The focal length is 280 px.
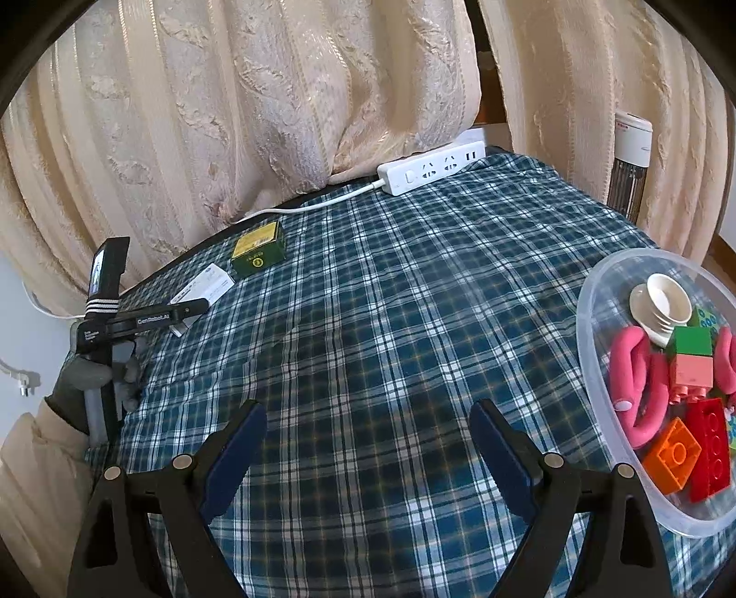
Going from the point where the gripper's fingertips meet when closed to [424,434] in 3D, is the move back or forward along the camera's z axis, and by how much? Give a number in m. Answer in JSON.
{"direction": "forward", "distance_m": 0.025}

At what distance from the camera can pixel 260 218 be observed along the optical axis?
0.456 meters

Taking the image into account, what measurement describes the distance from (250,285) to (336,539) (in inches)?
11.13

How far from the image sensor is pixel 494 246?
243 mm

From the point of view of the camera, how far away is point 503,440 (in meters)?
0.079

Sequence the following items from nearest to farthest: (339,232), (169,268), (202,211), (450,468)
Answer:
(450,468)
(339,232)
(202,211)
(169,268)

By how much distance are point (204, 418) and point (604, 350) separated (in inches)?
12.32

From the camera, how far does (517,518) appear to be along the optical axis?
10.5 centimetres

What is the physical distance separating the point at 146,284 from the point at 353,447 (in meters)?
0.589

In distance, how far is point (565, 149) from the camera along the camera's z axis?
351 millimetres

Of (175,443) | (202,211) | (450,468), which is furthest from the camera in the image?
(202,211)

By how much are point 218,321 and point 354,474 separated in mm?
229

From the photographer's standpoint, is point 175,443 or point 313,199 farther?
point 313,199

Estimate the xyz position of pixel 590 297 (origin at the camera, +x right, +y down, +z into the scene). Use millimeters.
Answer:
(143, -17, 142)

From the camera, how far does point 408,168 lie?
348 mm

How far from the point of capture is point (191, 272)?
0.406 metres

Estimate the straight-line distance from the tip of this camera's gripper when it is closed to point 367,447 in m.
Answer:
0.047

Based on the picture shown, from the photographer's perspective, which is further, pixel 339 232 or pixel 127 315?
pixel 339 232

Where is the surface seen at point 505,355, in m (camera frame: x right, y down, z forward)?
(0.089, 0.021, 0.171)

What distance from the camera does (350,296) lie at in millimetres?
250

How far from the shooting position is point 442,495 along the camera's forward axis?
4.98 inches

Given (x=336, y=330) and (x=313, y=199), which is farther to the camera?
(x=313, y=199)

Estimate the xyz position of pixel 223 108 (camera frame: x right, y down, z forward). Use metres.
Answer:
(-0.233, -0.342, 0.307)

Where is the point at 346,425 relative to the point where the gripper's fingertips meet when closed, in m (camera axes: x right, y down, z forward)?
(-0.016, 0.027, 0.041)

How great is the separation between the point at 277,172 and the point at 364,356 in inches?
14.09

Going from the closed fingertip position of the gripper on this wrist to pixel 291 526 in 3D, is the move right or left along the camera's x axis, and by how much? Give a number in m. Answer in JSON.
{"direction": "left", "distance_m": 0.048}

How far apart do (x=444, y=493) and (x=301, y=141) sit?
0.426 metres
